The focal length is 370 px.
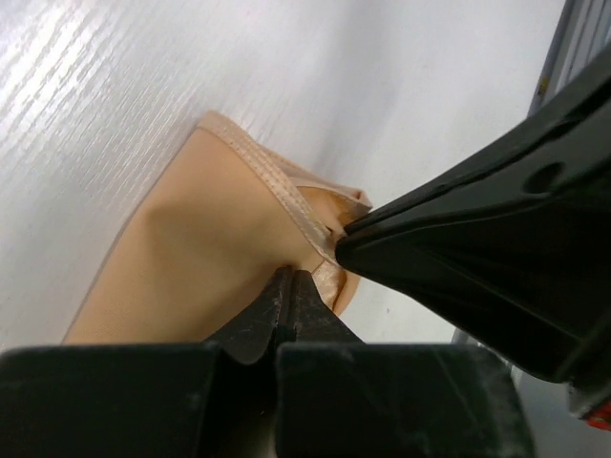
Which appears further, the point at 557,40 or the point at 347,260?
the point at 557,40

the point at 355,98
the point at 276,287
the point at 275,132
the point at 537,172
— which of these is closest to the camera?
the point at 537,172

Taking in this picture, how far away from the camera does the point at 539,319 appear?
0.335 ft

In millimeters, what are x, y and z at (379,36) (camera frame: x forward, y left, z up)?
(200, -38, 107)

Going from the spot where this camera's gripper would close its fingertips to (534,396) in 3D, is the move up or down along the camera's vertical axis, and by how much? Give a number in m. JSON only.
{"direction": "down", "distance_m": 0.138}

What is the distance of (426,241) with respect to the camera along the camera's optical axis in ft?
0.362

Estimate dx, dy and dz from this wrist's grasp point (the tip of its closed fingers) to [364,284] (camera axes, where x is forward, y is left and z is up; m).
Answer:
(0.055, -0.036, -0.011)

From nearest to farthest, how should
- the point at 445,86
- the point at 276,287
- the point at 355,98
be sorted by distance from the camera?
1. the point at 276,287
2. the point at 355,98
3. the point at 445,86

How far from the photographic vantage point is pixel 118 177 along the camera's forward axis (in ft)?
0.413

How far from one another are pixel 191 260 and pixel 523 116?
1.025ft

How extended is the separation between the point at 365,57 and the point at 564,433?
0.439m

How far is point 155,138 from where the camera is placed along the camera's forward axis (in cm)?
13.2

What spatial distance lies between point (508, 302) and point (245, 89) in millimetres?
124

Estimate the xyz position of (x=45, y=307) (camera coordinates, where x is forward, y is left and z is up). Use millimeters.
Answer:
(115, 82, -23)

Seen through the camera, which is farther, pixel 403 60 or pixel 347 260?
pixel 403 60

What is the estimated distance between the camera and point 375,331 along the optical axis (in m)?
0.212

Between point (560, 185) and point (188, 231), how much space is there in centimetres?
10.5

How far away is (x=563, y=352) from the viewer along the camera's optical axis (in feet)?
0.326

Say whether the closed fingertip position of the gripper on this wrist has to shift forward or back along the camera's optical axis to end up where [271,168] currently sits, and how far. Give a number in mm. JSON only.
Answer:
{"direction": "back", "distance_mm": 25}

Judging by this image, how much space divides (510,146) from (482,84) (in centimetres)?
20.8

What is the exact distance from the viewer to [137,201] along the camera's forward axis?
0.427 feet

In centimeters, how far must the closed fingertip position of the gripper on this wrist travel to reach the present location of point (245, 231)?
3.0

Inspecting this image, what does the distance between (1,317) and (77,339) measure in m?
0.022

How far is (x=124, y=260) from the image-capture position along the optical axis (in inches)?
4.86

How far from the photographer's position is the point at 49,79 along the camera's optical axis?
4.42 inches

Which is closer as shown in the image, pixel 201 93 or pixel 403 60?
pixel 201 93

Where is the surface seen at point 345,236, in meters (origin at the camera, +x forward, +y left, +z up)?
(0.139, -0.014, -0.001)
